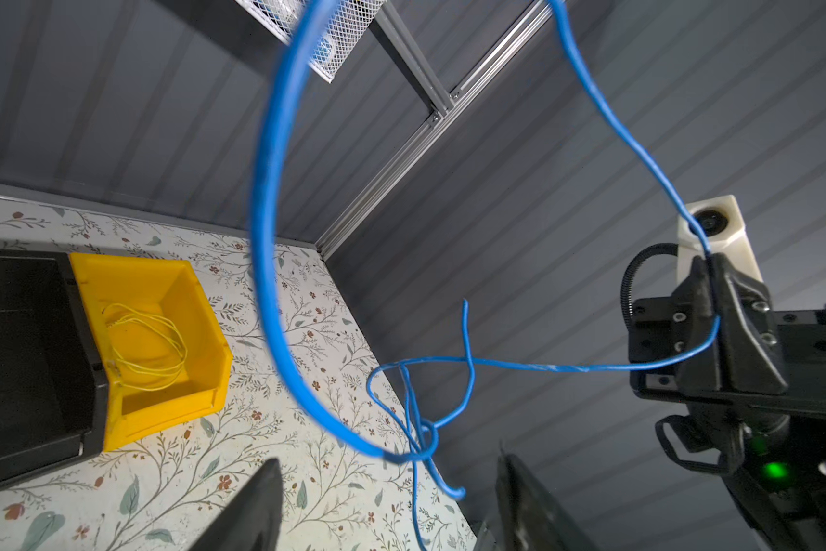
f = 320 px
Prompt: Which side of the black bin near 16,372 is the yellow bin near 154,285 on in the image, left or right? Format: JSON
Response: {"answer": "right"}

Prompt: If you start at the black bin near 16,372 and move toward the yellow bin near 154,285 in the picture, do you go down or up? Format: JSON
Response: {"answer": "up"}

